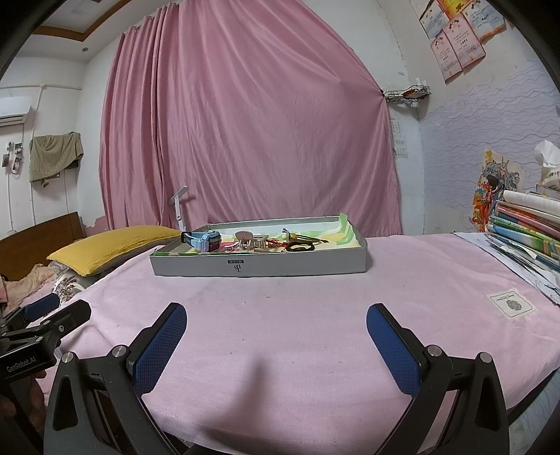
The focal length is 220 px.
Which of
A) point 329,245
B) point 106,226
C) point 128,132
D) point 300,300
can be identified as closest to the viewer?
point 300,300

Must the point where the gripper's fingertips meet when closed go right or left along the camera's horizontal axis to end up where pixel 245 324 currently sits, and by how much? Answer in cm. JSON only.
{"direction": "left", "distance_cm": 3.3}

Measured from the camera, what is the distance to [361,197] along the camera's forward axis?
1.252 meters

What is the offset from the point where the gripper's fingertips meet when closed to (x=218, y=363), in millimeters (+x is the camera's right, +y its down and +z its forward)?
(-48, 60, 21)

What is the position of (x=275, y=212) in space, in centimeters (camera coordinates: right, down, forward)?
(-0.9, -20.3, 140.0)

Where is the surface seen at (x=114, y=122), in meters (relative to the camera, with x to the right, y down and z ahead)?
(-1.457, -1.093, 1.289)

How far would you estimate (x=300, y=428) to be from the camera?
91 mm

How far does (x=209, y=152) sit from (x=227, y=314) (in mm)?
1367

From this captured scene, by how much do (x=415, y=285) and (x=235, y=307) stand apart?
221 mm

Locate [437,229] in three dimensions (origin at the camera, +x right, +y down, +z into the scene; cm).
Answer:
(101.3, -9.1, 108.2)

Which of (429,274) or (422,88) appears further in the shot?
(422,88)

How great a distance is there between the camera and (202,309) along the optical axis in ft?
0.760

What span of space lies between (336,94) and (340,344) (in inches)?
54.45

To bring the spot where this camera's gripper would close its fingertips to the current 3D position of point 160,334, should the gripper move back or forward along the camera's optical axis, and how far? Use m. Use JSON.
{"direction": "back", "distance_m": 0.051}

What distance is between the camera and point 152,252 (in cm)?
47.6

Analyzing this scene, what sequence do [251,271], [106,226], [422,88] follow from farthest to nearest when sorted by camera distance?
[106,226] → [422,88] → [251,271]

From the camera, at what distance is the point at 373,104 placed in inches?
41.27

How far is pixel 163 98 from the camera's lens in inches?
47.48

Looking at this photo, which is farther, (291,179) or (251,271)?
(291,179)

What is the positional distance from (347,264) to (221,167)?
4.244 ft

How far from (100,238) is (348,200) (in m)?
1.336

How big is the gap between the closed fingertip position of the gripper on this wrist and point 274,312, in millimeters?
97

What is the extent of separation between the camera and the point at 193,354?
0.161 metres

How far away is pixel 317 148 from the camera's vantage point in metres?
1.212

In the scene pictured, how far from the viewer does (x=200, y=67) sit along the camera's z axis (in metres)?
1.118

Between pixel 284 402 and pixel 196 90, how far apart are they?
1.709 m

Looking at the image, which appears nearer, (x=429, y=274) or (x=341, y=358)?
(x=341, y=358)
